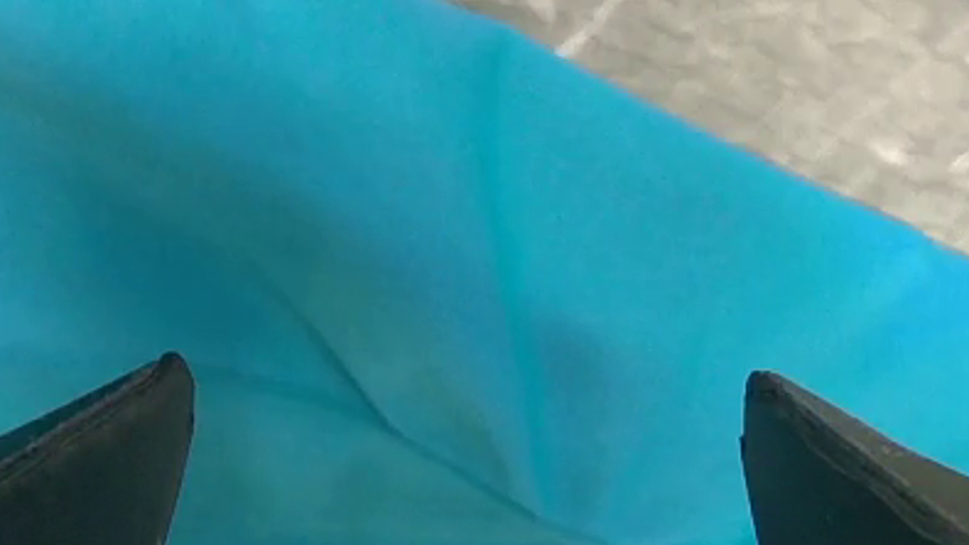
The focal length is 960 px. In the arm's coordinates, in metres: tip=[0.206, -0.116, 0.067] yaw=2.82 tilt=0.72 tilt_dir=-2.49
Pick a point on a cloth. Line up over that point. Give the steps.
Cloth: at (337, 224)
Going straight down, the gripper lands at: (368, 300)
Error right in the picture ≈ -0.005 m
Error up in the picture ≈ 0.016 m
Picture right, in the arm's axes = (cos(yaw), sin(yaw)) = (cos(2.82), sin(2.82)) = (-0.949, 0.316)
Picture up, in the arm's axes = (-sin(yaw), cos(yaw)) = (-0.316, -0.949)
Move = error right · picture right + error up · picture up = -0.005 · (-0.949, 0.316) + 0.016 · (-0.316, -0.949) = (0.000, -0.017) m
Goal = tip + move = (0.206, -0.116) + (0.000, -0.017) = (0.206, -0.133) m
Length of the move = √(0.000² + (-0.017)²) = 0.017 m
Already lined up (within 0.02 m)? 0.017 < 0.02, so yes
